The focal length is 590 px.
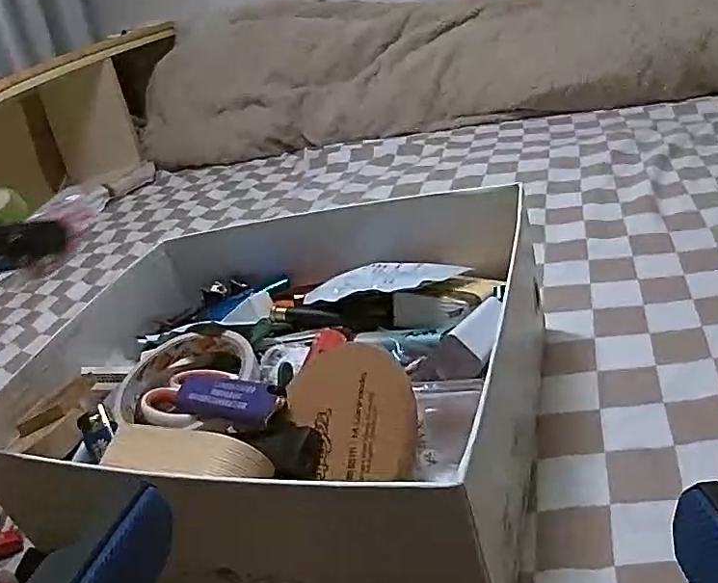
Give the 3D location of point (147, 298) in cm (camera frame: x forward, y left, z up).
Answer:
(47.3, 17.6, -0.5)

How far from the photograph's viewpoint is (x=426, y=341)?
326mm

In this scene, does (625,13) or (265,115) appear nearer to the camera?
(625,13)

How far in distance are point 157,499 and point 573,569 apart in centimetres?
21.4

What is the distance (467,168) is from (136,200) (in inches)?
24.27

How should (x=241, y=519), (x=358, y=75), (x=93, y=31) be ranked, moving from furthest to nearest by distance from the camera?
(x=93, y=31) → (x=358, y=75) → (x=241, y=519)

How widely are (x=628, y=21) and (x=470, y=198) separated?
2.178 ft

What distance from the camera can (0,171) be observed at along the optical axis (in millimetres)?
1128

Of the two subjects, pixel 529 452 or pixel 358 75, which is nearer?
pixel 529 452

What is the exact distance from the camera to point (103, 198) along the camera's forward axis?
3.392ft

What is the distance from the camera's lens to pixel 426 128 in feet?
3.221

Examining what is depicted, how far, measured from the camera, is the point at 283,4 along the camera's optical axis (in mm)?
1130

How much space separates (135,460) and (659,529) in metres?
0.243

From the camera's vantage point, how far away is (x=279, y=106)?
105.6cm

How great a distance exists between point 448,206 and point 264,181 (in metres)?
0.612

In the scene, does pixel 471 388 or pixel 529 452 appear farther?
pixel 529 452

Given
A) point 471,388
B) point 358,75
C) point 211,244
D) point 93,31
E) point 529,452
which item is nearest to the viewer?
point 471,388

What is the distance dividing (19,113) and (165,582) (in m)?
1.256

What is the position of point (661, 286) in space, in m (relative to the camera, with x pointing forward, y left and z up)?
(0.422, -0.235, 0.005)

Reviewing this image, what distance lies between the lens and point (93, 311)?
1.371 ft

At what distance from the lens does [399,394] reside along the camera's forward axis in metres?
0.225

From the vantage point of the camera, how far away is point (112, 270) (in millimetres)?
782

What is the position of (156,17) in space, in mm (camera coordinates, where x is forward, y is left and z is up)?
(1392, 548, 718)
